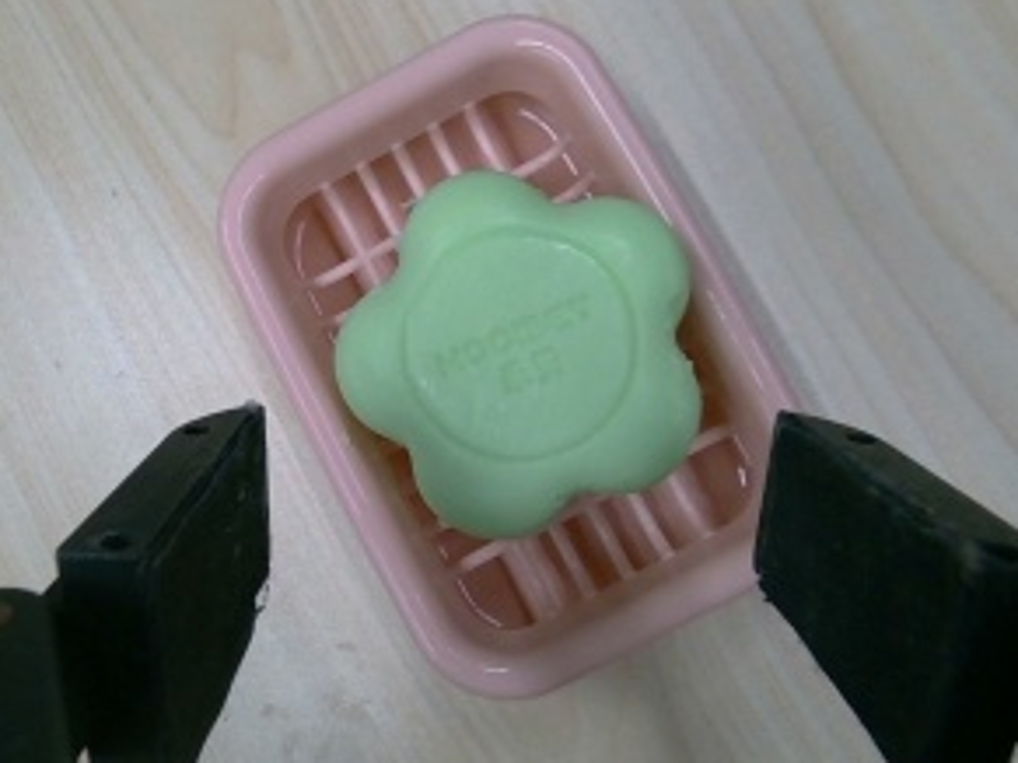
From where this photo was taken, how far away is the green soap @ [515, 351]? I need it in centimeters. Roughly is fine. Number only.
13
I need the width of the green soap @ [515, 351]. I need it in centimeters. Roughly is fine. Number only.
6
